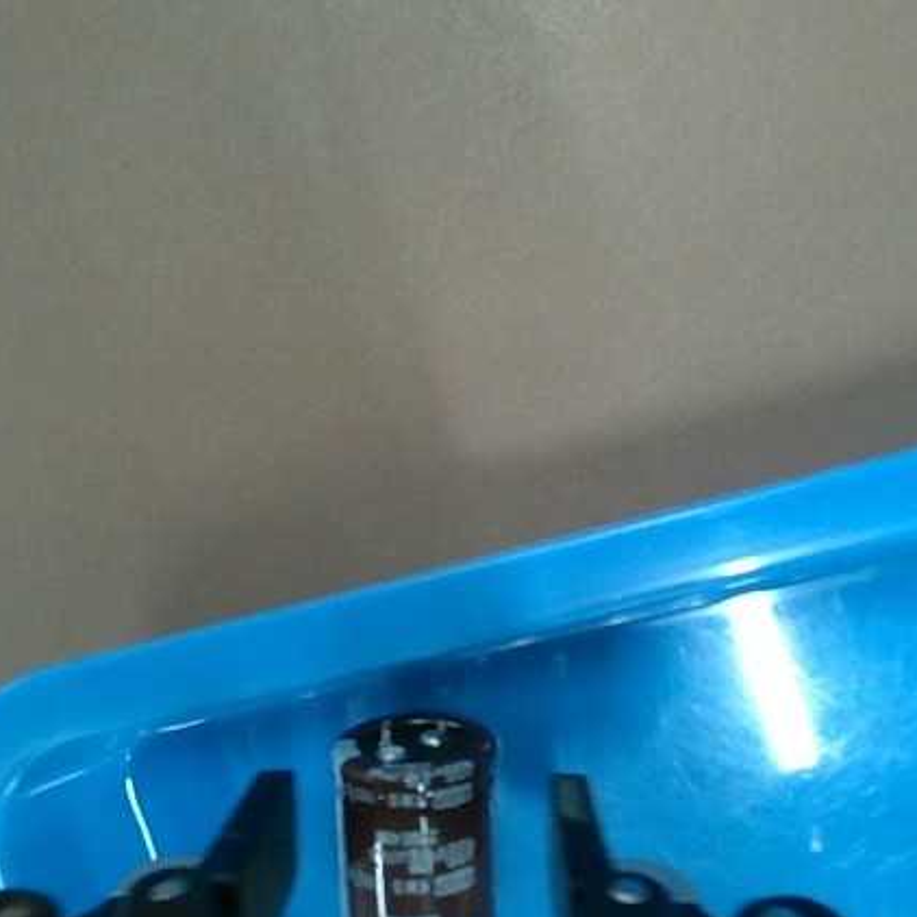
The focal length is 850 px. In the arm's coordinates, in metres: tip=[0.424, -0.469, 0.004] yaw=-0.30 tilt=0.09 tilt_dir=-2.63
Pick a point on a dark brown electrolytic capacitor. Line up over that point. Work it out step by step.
Dark brown electrolytic capacitor: pixel (413, 863)
Where the gripper would land: (419, 849)
Error right in the image ≈ 0.002 m
Error up in the image ≈ 0.013 m
Image right, in the arm's axes = (cos(yaw), sin(yaw)) = (cos(-0.30), sin(-0.30)) = (0.955, -0.296)
Image up, in the arm's axes = (-sin(yaw), cos(yaw)) = (0.296, 0.955)
Move = error right * image right + error up * image up = 0.002 * (0.955, -0.296) + 0.013 * (0.296, 0.955) = (0.006, 0.012) m
New position = tip + move = (0.424, -0.469) + (0.006, 0.012) = (0.430, -0.457) m
Length of the move = sqrt(0.006^2 + 0.012^2) = 0.013 m
Lined up already (within 0.02 m)? 0.013 < 0.02, so yes
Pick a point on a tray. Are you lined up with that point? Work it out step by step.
Tray: pixel (900, 718)
Where the gripper would land: (419, 849)
Error right in the image ≈ 0.091 m
Error up in the image ≈ 0.026 m
Image right, in the arm's axes = (cos(yaw), sin(yaw)) = (cos(-0.30), sin(-0.30)) = (0.955, -0.296)
Image up, in the arm's axes = (-sin(yaw), cos(yaw)) = (0.296, 0.955)
Move = error right * image right + error up * image up = 0.091 * (0.955, -0.296) + 0.026 * (0.296, 0.955) = (0.095, -0.002) m
New position = tip + move = (0.424, -0.469) + (0.095, -0.002) = (0.519, -0.471) m
Length of the move = sqrt(0.095^2 + (-0.002)^2) = 0.095 m
Lined up (within 0.02 m)? 0.095 >= 0.02, so no
